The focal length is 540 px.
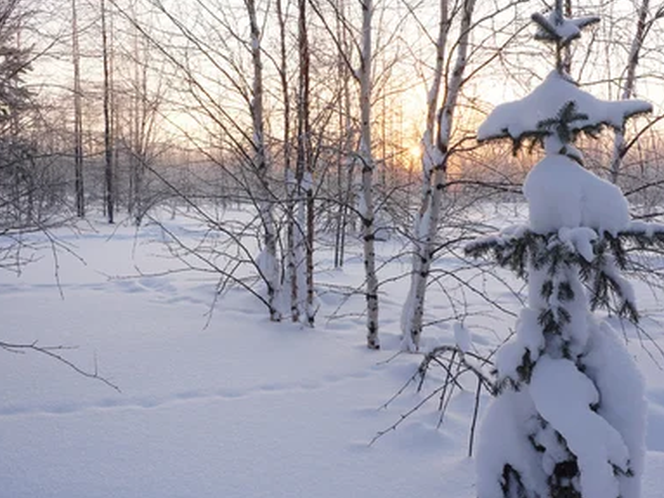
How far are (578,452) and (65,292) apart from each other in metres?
6.33

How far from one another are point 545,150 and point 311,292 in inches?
146

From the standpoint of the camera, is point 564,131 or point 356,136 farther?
point 356,136

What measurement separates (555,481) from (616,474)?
0.60ft

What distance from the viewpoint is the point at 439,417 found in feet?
10.7

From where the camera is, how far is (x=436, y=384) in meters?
3.91

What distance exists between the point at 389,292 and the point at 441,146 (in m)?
4.41

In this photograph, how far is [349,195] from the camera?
6.29m

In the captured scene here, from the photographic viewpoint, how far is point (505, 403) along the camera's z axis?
73.8 inches

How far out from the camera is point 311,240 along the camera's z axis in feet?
17.8

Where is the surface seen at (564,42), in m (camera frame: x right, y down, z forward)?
(0.79, -0.70, 1.87)

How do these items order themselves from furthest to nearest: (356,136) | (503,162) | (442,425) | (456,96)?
(356,136) → (503,162) → (456,96) → (442,425)

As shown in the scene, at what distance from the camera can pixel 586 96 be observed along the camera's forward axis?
183 centimetres

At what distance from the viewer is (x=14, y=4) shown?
5.38 metres

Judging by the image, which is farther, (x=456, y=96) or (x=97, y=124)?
(x=97, y=124)

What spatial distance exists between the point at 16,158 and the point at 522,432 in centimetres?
338

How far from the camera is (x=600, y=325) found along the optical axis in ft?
6.07

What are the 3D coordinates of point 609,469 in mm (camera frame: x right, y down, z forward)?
(795, 633, 1609)

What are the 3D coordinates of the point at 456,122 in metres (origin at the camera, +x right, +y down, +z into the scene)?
(1.06, -1.08, 4.64)

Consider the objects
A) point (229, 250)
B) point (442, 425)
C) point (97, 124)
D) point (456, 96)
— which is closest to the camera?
point (442, 425)

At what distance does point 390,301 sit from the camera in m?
7.50

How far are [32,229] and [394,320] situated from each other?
4.00 meters

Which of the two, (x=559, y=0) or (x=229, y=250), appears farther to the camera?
(x=229, y=250)
